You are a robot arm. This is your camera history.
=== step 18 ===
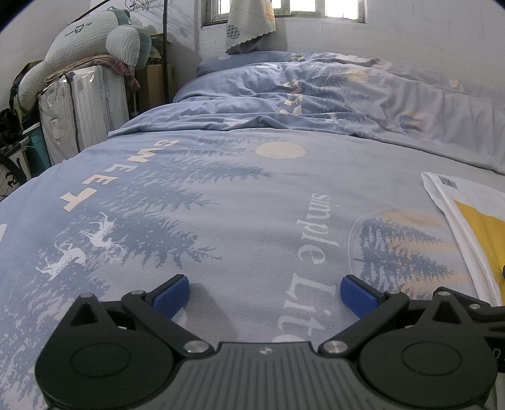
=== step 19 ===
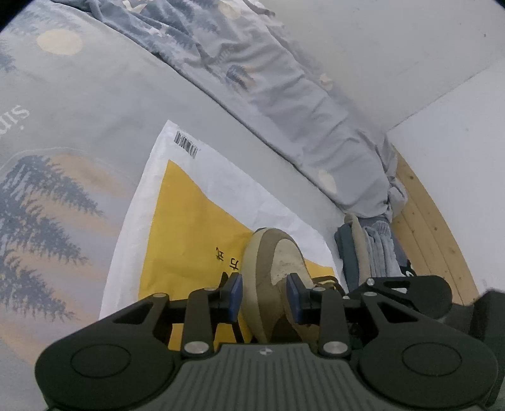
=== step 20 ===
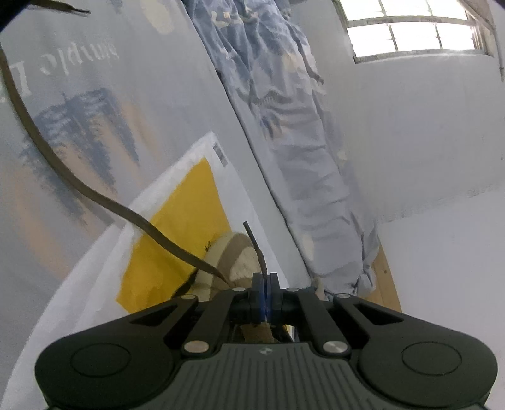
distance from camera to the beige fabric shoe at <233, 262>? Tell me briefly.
24.7 cm, roughly.
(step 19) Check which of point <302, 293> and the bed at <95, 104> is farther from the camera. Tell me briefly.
I think the bed at <95, 104>.
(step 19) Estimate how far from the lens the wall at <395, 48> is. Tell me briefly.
It's about 97.3 cm away.
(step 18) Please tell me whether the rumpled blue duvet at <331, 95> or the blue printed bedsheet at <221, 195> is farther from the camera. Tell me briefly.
The rumpled blue duvet is deeper.
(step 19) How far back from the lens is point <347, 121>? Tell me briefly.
That's 92.1 cm.
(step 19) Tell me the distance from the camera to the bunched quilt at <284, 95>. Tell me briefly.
Looks like 69.2 cm.
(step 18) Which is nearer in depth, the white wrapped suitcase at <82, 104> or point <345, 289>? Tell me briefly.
That would be point <345, 289>.
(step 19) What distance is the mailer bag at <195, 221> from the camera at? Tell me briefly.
It's about 21.4 cm away.
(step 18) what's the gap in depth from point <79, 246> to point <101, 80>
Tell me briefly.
50.2 cm more distance.
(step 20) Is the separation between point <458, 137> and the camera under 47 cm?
No
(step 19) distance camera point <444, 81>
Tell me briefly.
Estimated at 110.1 cm.
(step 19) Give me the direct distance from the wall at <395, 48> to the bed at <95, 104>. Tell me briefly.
Just about 155.9 cm.
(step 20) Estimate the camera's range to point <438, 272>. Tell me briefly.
About 116.1 cm from the camera.
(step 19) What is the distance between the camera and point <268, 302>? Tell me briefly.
Maybe 21.3 cm.
